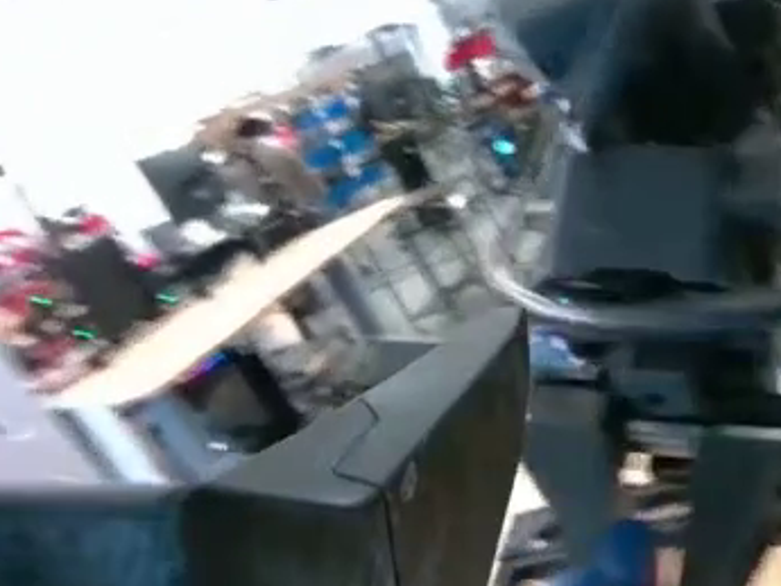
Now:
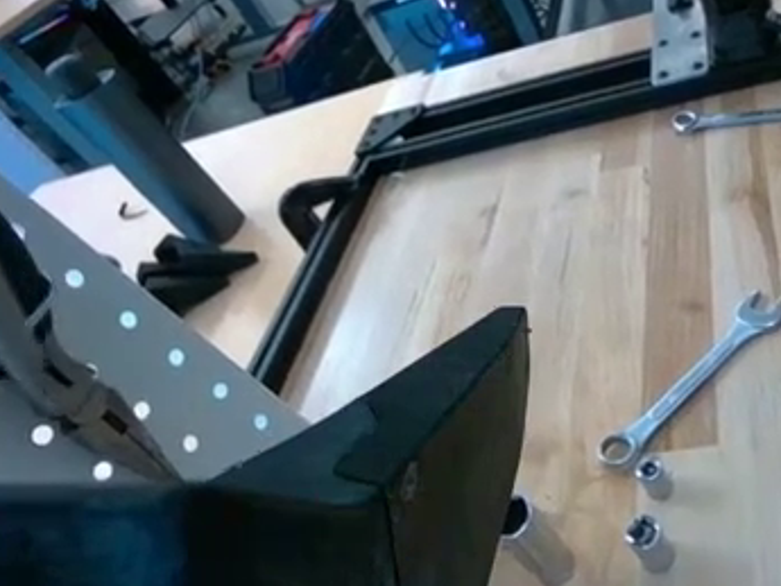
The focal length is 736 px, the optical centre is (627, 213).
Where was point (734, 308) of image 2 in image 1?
out of view
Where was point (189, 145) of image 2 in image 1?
hidden
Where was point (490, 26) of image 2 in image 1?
hidden
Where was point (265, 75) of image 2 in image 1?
hidden
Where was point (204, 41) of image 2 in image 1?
[333, 371]
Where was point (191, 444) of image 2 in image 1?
out of view
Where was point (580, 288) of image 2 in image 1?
out of view
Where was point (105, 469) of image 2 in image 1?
out of view
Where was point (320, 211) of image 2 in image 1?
out of view
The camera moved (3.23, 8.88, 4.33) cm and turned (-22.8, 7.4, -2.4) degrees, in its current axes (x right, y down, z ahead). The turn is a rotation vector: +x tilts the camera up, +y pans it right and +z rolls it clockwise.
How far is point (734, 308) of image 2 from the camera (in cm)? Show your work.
Match in image 1: out of view, so can't triangulate
Depth ≈ 44.6 cm
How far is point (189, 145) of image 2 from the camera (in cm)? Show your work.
Match in image 1: hidden, so can't triangulate
Depth ≈ 112.2 cm
